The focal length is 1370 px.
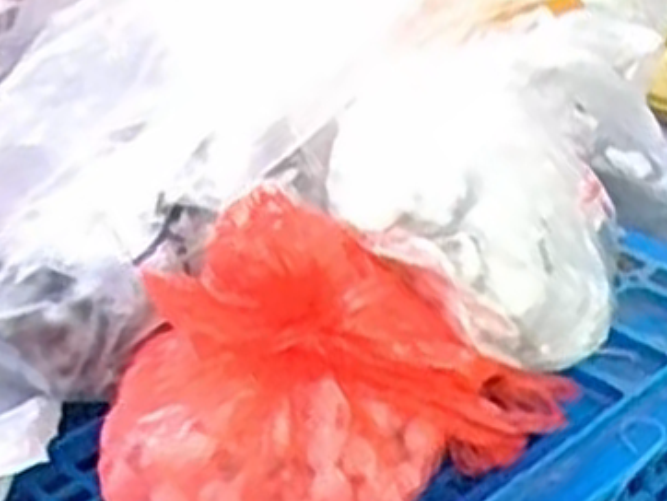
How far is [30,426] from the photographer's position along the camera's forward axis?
53.0 centimetres

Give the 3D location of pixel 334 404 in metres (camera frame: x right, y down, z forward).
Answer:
(0.000, 0.055, 0.485)

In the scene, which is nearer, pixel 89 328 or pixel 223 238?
pixel 223 238

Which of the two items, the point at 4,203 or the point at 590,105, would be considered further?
the point at 590,105

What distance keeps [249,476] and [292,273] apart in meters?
0.072

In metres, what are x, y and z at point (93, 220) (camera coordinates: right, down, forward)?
(-0.091, -0.011, 0.522)

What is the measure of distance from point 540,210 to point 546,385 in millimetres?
76

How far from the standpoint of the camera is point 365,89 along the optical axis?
0.559 metres

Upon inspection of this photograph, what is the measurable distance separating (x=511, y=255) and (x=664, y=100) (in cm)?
23.3

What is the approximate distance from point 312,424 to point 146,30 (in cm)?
15.1

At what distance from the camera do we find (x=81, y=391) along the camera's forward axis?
0.560 m

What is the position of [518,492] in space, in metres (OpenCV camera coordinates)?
(0.069, 0.090, 0.507)

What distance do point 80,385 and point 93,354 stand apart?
1.7 centimetres

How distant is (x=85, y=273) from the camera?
0.541 metres

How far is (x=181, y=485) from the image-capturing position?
1.541 feet

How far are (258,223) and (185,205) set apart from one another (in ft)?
0.248

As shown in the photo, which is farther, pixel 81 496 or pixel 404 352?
pixel 81 496

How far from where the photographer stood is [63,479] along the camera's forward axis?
0.569 m

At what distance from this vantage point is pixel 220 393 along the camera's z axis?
48.2 cm

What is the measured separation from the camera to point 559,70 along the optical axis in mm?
542

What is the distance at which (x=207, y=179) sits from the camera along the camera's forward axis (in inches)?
21.60
